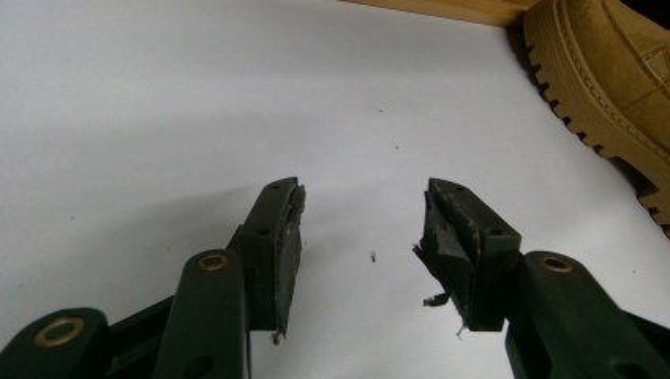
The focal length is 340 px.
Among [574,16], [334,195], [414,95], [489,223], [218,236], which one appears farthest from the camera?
[574,16]

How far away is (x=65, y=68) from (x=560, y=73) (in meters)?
0.33

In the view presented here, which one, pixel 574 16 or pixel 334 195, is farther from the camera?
pixel 574 16

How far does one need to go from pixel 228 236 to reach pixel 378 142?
0.09 metres

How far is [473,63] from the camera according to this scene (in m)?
0.26

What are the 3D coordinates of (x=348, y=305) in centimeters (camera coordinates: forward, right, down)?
(14.0, 0.5, 4.7)

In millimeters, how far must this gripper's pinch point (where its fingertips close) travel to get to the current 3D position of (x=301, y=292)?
45

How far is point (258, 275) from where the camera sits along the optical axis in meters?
0.07

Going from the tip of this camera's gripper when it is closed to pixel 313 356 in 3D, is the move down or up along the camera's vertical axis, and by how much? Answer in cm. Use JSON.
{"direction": "down", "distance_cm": 5.4}

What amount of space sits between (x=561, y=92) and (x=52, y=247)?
347 millimetres

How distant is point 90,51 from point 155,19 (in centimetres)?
3.2

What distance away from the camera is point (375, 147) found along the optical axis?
0.18 m

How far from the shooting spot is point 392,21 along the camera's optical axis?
9.17 inches

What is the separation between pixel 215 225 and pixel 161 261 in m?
0.02

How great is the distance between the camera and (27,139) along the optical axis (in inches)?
4.37

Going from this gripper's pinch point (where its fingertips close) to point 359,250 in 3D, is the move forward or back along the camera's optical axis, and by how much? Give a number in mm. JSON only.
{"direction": "forward", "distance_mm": 39}

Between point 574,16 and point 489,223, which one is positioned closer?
point 489,223

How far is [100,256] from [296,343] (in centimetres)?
7.2

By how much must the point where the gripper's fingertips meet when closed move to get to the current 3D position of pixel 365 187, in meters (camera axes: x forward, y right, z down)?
(0.055, 0.005, -0.009)

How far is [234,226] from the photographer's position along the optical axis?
131mm

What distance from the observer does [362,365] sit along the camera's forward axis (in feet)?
0.44

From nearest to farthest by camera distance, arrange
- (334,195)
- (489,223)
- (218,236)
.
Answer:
1. (489,223)
2. (218,236)
3. (334,195)

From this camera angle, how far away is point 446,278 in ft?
0.28

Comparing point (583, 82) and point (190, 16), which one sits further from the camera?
point (583, 82)

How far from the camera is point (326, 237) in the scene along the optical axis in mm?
148

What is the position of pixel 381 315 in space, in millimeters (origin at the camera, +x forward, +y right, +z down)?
(146, 20, 53)

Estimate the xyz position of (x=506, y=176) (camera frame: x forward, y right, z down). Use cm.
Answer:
(22.6, 11.3, -0.9)
